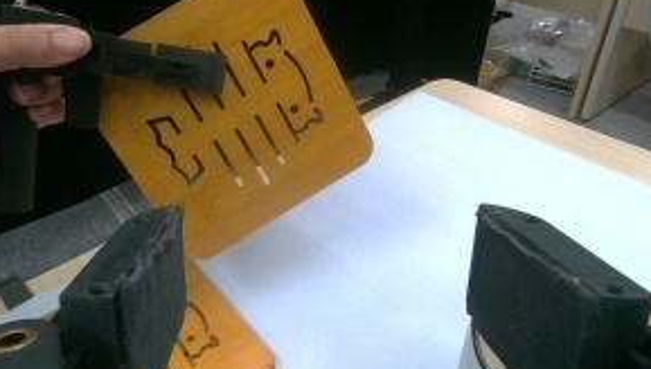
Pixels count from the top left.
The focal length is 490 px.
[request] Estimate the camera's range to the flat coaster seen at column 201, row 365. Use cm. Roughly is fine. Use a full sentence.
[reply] From the viewpoint of this photo, the flat coaster seen at column 201, row 365 is 30 cm away.
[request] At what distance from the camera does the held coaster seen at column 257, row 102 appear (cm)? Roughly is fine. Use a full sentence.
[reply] Along the camera's viewing axis, the held coaster seen at column 257, row 102 is 30 cm out.
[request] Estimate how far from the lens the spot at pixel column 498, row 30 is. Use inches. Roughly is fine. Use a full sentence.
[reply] In this image, the depth of the spot at pixel column 498, row 30 is roughly 91 in.
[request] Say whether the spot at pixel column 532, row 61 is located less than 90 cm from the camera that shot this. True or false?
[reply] False.
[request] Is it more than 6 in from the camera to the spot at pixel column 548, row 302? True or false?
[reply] False.
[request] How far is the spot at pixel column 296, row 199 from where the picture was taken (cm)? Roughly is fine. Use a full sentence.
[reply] The depth of the spot at pixel column 296, row 199 is 32 cm.
